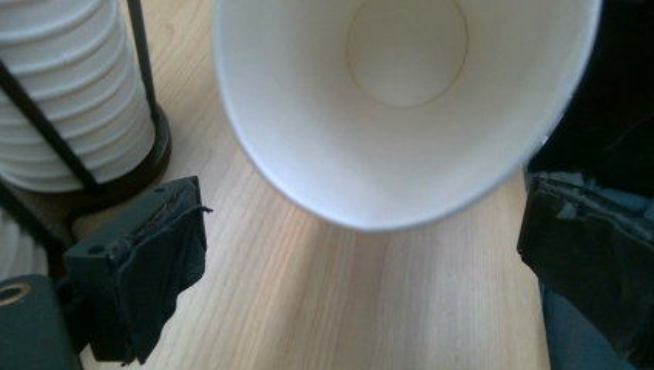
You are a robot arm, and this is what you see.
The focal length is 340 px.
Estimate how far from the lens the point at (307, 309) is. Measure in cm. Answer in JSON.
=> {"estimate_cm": 19.8}
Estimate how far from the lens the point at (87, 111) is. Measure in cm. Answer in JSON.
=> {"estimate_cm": 15.9}
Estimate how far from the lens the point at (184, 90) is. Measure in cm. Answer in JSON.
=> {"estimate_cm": 26.8}
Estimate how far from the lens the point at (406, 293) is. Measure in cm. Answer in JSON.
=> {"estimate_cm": 21.7}
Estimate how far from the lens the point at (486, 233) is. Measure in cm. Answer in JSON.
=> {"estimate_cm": 25.7}
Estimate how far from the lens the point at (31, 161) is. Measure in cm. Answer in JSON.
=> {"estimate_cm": 16.6}
